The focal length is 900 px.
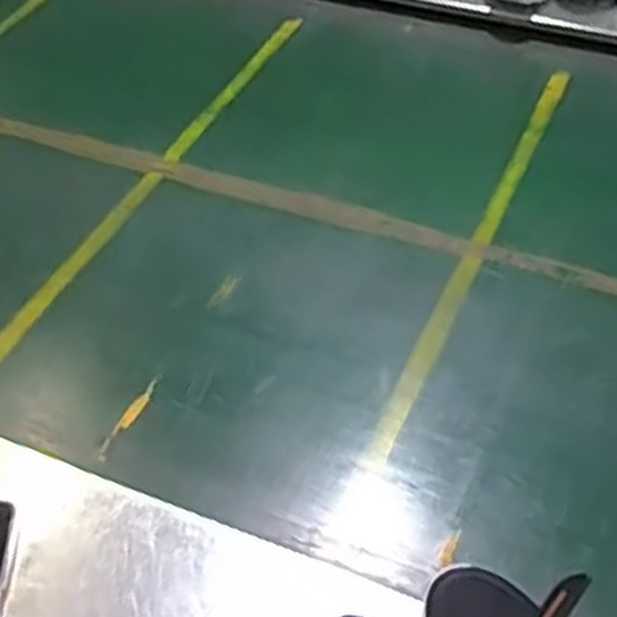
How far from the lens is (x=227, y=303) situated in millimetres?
817

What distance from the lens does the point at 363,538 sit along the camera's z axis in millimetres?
666

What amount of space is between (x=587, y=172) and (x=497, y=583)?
2.491ft

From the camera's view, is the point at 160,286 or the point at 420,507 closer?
the point at 420,507

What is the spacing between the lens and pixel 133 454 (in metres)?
0.708

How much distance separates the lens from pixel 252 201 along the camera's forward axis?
92.2 cm

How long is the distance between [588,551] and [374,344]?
0.245 m

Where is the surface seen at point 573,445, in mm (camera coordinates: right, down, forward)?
(209, 108, 710)

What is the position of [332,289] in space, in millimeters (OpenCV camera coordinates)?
(23, -18, 834)

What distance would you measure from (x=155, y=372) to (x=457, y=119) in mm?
557

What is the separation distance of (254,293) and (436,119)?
41.5 cm

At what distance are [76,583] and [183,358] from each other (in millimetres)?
222

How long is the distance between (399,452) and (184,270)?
10.67 inches

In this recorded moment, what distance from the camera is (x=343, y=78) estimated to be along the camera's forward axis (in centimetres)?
109.2

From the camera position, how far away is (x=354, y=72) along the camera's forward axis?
109.9cm

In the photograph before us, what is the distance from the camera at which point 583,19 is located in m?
1.099

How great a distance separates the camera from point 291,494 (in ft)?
2.269

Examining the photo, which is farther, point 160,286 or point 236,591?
point 160,286

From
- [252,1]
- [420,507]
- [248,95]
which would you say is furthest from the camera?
[252,1]

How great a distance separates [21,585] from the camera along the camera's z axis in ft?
1.987

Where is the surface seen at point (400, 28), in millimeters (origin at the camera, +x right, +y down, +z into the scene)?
(116, -354, 1134)

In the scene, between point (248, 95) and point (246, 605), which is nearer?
point (246, 605)

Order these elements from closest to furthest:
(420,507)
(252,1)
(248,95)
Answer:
(420,507), (248,95), (252,1)
